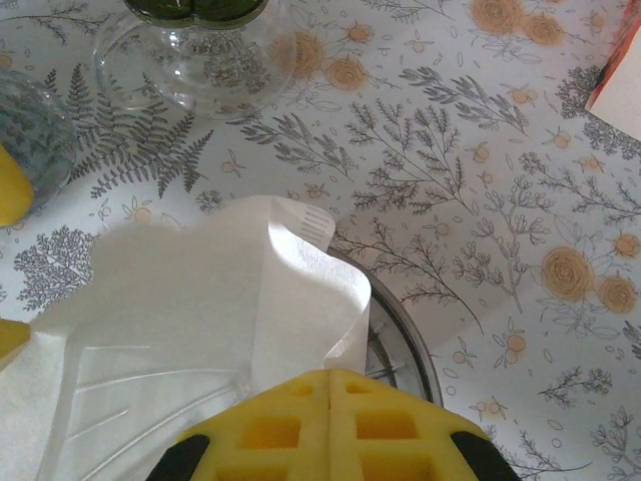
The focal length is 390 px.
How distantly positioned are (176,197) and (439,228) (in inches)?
7.37

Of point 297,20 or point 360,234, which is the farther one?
point 297,20

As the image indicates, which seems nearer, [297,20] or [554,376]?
[554,376]

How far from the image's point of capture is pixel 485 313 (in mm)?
274

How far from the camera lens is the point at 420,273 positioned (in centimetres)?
27.5

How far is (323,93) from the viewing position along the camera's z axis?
295 mm

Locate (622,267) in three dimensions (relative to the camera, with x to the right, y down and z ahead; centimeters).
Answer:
(22.3, 2.0, 28.9)

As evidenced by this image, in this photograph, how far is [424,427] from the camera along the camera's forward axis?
0.214 feet

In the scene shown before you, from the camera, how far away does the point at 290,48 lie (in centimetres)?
30.0

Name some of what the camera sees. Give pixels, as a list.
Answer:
- clear glass vessel (191, 60)

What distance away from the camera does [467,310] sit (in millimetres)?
273

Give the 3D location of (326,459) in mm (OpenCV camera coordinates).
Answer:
(0, 32, 57)

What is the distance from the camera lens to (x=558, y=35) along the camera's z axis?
323 millimetres

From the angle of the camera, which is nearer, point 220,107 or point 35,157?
point 35,157

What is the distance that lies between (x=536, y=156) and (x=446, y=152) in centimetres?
7.2

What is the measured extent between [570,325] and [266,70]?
0.952 ft

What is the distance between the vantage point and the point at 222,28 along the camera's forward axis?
193 millimetres

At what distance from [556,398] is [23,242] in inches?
14.81
